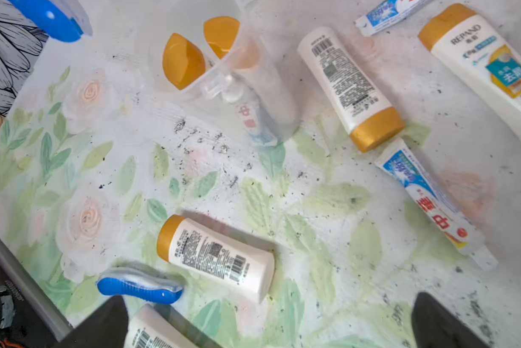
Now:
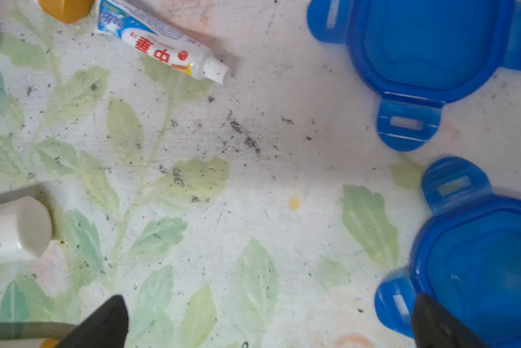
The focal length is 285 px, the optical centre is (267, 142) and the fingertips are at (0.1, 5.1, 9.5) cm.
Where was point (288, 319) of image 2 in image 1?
out of view
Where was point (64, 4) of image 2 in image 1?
[371, 143]
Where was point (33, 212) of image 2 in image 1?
[270, 267]
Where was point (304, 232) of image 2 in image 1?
out of view
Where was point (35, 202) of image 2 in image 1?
[273, 259]
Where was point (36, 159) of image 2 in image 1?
[281, 224]
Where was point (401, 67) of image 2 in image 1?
out of view
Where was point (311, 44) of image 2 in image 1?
out of view
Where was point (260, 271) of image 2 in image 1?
out of view
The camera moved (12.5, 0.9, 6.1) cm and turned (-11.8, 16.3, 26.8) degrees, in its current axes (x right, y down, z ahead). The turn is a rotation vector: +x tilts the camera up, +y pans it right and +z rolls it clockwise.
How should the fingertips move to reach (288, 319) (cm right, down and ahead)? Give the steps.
In image 1: out of view, so can't triangulate
Estimated depth ~ 18.4 cm
Right of the camera ~ 1.4 cm
Down from the camera ~ 10.6 cm
Offset = (right, down, depth) - fingertips = (1.4, 10.6, 18.4) - (0.1, 5.1, 9.5) = (1.3, 5.5, 8.9) cm
Is that point where the fingertips would close? no
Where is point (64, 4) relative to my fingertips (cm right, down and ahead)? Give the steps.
In image 1: (371, 143)
Lens distortion: small
Corrected for the turn = (371, 143) rotated by (11.8, -16.3, -26.8) degrees = (266, 59)
Shift in x = 266 - 64 = 202 px
Pixels from centre = 266 - 267 = -1 px
Depth = (focal length * move right - pixels from centre * move ahead) / shift = (285 * 12.5 - (-1) * 6.1) / 202 = (3562.5 - (-6.1)) / 202 = 3568.6 / 202 = 17.7 cm
Right of the camera ~ -12.6 cm
Down from the camera ~ -8.0 cm
Offset = (right, down, depth) - fingertips = (-12.6, -8.0, 17.7) - (0.1, 5.1, 9.5) = (-12.7, -13.1, 8.2) cm
Is that point where the fingertips would close? no
